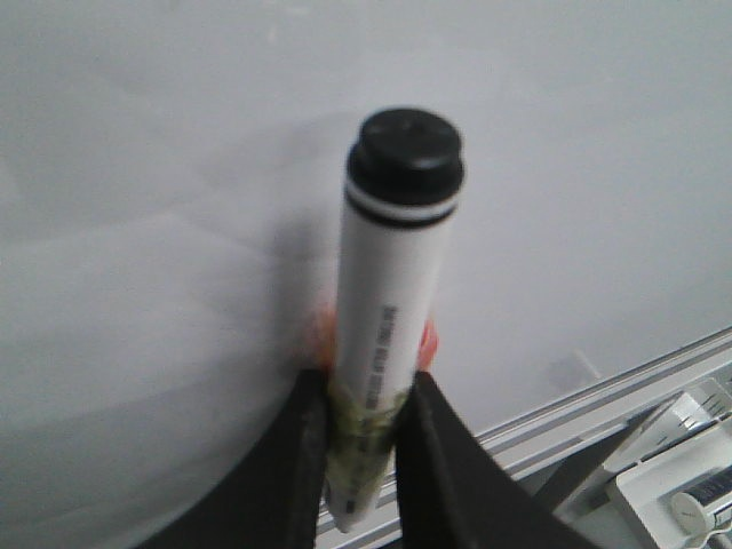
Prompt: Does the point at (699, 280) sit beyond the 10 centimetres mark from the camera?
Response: Yes.

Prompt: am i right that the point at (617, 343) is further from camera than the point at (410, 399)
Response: Yes.

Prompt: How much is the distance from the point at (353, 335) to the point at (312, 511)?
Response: Around 2.5 centimetres.

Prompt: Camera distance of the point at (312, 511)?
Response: That's 7.9 centimetres.

